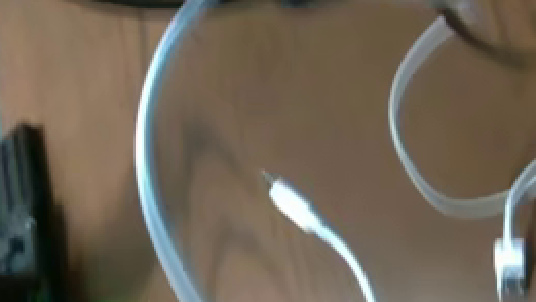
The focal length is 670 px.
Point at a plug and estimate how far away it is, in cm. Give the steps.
Pixel: (510, 249)
Edge pixels: (508, 240), (514, 301)
Size in the image = sqrt((514 - 508)**2 + (301 - 240)**2) = 61 px
Physical size ~ 3.3 cm
Depth = focal length * physical size / size in the image = 670 * 3.3 / 61 = 36.2 cm
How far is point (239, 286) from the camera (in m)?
0.47
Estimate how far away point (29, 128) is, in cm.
67.1
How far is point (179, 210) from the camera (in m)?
0.52
